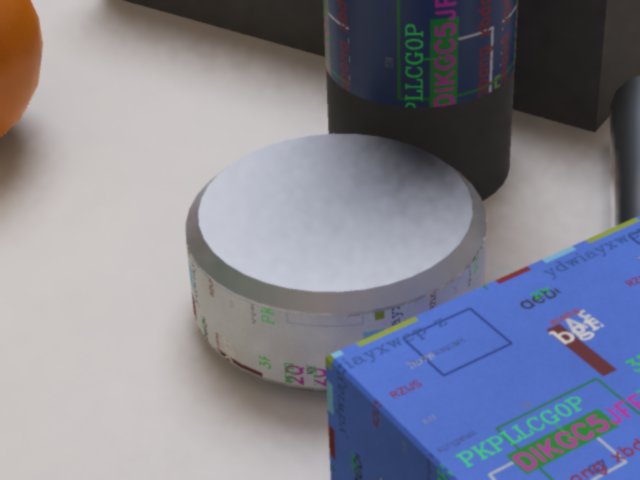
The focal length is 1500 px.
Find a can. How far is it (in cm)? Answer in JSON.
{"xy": [327, 249], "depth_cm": 40.6}
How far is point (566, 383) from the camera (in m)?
0.304
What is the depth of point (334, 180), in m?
0.432
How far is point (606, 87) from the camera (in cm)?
50.8
